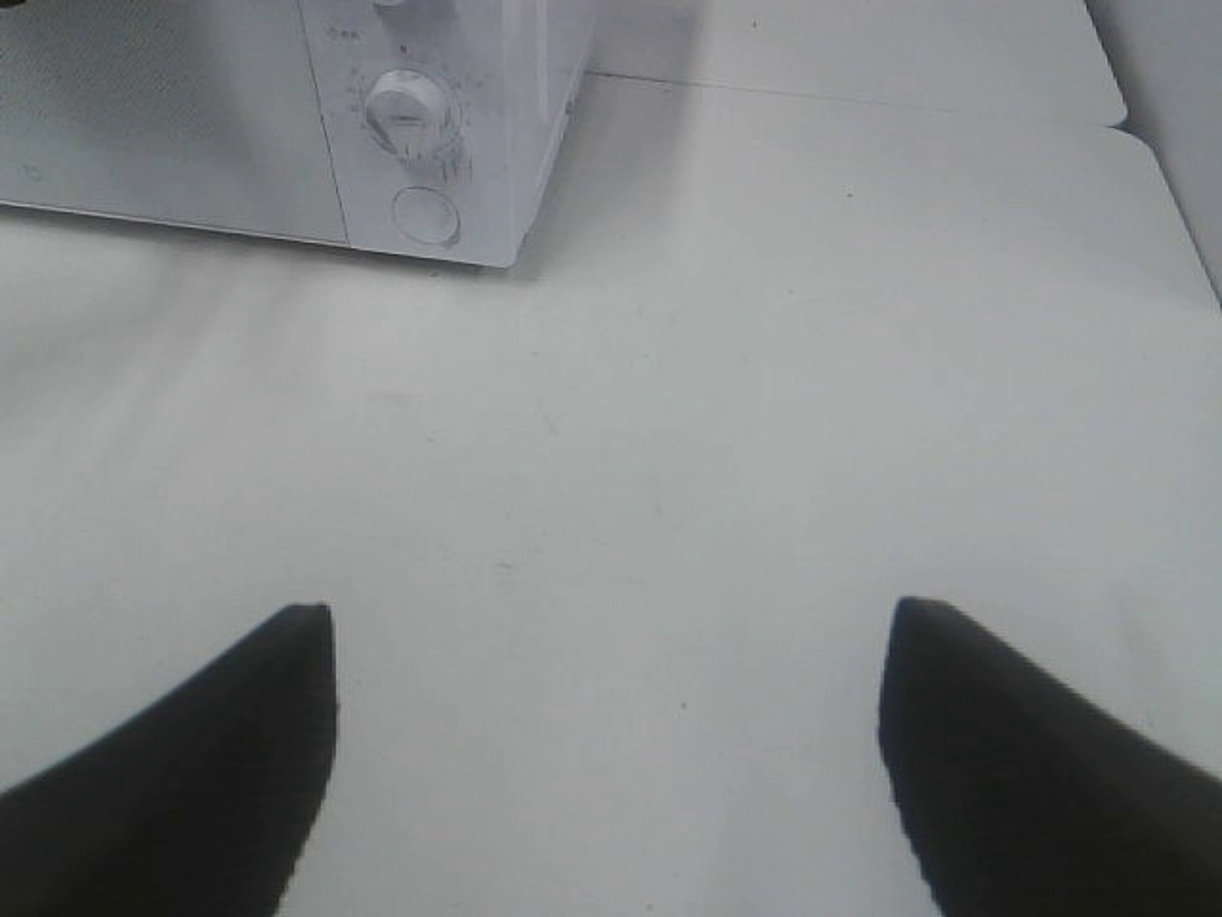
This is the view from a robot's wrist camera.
| width of the round button at x=426, y=218 | 34 mm |
| true distance the microwave at x=375, y=125 to the round button at x=426, y=218 | 66 mm |
